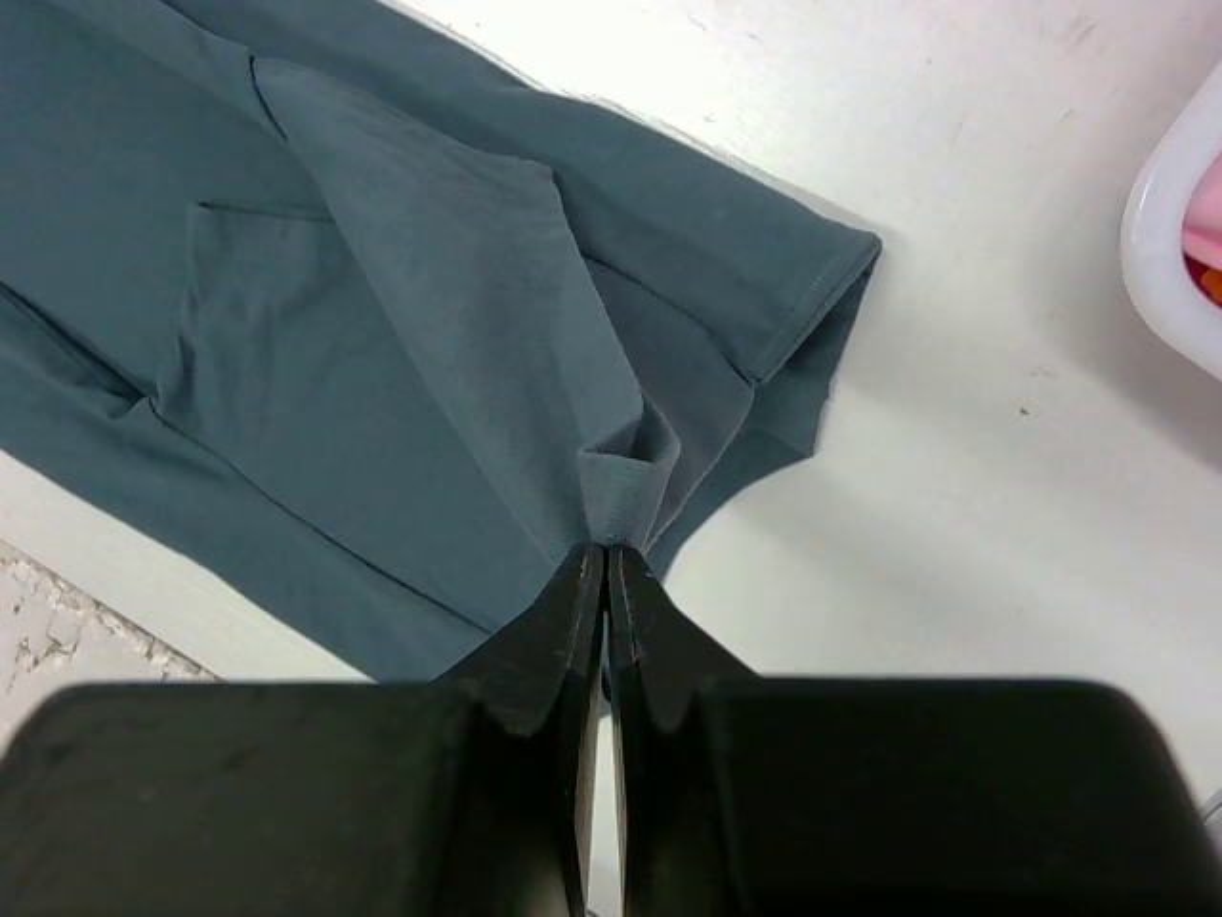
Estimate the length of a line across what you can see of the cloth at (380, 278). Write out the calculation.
Real size ≈ 27.4 cm
Endpoints: (238, 587), (482, 60)
Apparent size = √((482 - 238)² + (587 - 60)²) = 581 px
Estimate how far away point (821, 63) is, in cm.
29.0
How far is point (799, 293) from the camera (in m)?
0.29
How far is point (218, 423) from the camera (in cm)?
36.4
